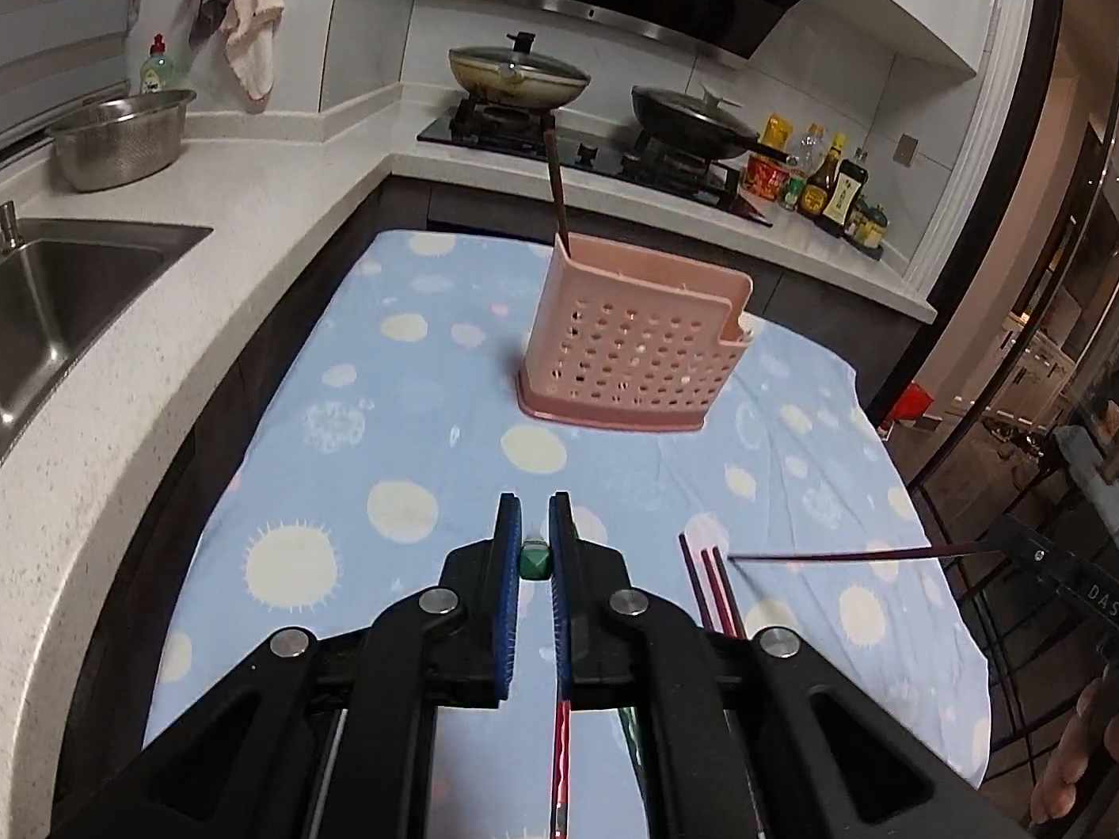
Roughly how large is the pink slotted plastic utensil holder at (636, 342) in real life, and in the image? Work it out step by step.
Physical span ≈ 15.9 cm
Edge pixels: (618, 429), (658, 251)
Apparent span = sqrt((658 - 618)^2 + (429 - 251)^2) = 182 px
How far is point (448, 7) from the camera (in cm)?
101.4
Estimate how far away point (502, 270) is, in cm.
58.6
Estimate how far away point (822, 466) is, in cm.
45.5
